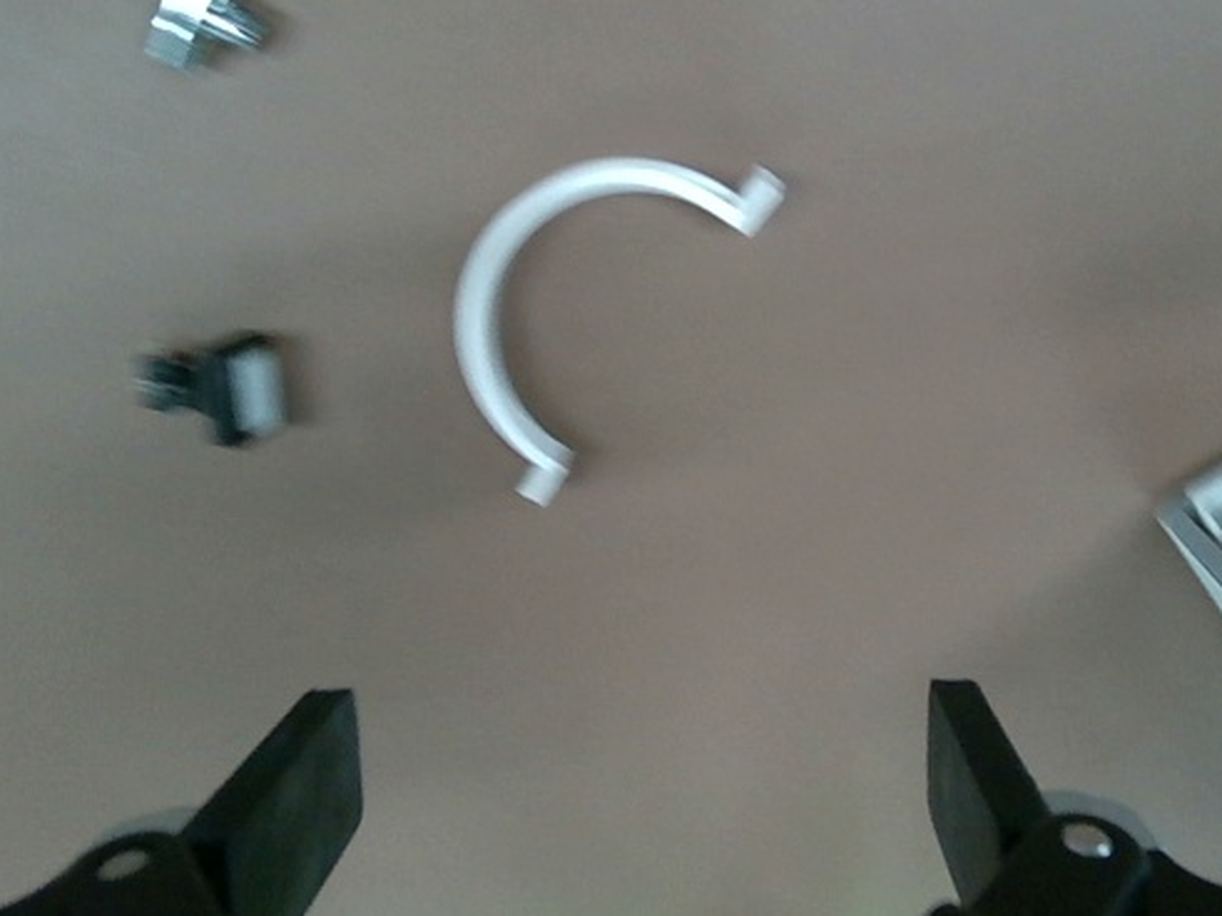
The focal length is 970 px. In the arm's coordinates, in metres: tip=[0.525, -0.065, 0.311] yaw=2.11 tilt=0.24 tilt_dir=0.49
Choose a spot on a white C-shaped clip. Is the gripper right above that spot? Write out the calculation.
White C-shaped clip: at (742, 210)
Going straight down, the gripper lands at: (693, 259)
Gap right in the image ≈ 0.023 m
Gap up in the image ≈ 0.027 m
Image right, in the arm's axes = (cos(yaw), sin(yaw)) = (cos(2.11), sin(2.11)) = (-0.513, 0.858)
Image up, in the arm's axes = (-sin(yaw), cos(yaw)) = (-0.858, -0.513)
Move = gap right × image right + gap up × image up = 0.023 × (-0.513, 0.858) + 0.027 × (-0.858, -0.513) = (-0.035, 0.006) m
Goal = tip + move = (0.525, -0.065) + (-0.035, 0.006) = (0.490, -0.059) m
Length of the move = √((-0.035)² + 0.006²) = 0.036 m
Lined up (within 0.02 m)? 0.036 ≥ 0.02, so no
